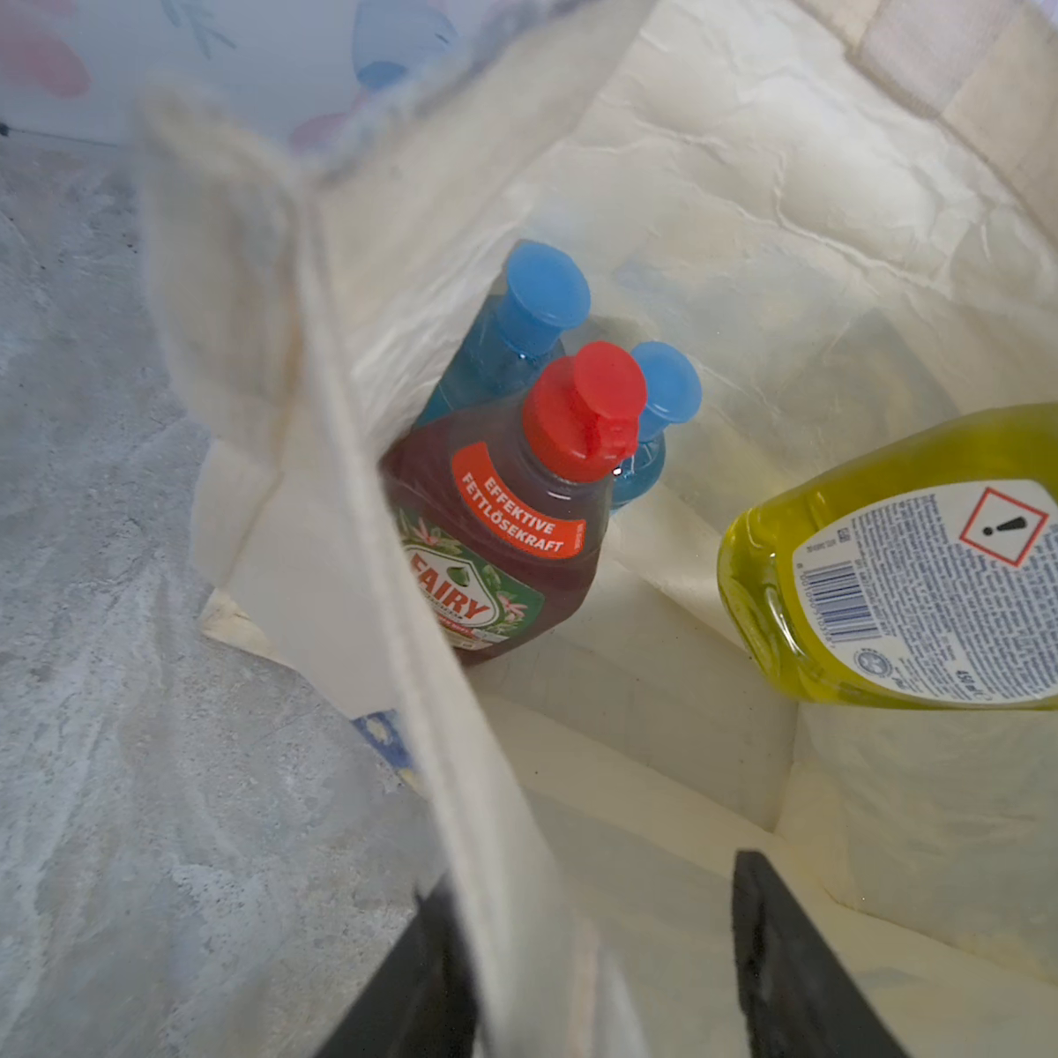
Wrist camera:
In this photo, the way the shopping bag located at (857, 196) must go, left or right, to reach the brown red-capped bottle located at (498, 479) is left.
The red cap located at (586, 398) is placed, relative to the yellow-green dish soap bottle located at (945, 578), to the left in this shot.
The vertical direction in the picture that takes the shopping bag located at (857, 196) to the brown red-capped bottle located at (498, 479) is down.
